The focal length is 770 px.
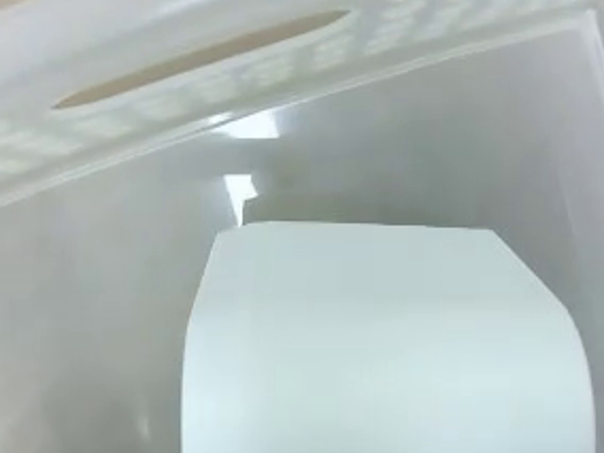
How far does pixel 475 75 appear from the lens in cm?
18.3

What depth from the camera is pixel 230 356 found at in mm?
79

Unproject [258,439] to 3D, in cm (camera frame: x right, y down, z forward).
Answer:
(-0.4, 2.2, 7.6)

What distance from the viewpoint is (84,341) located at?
0.184 m

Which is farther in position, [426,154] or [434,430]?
[426,154]

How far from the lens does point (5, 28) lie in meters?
0.108

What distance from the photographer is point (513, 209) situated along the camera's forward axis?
0.185 meters

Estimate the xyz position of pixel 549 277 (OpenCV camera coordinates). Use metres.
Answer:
(0.063, 0.012, 0.187)

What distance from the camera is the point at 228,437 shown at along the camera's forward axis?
76 mm

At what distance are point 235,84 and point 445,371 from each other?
10.3 cm

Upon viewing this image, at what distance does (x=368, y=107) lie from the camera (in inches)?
7.20

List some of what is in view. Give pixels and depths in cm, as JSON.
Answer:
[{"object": "white rounded box", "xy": [390, 424], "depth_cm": 7.7}]

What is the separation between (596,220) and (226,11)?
0.117 meters

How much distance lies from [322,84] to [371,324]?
4.22 inches

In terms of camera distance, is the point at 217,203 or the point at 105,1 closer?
the point at 105,1

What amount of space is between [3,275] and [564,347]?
14.4cm

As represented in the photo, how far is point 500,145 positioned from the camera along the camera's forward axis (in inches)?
7.25

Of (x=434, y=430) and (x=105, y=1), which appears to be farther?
(x=105, y=1)
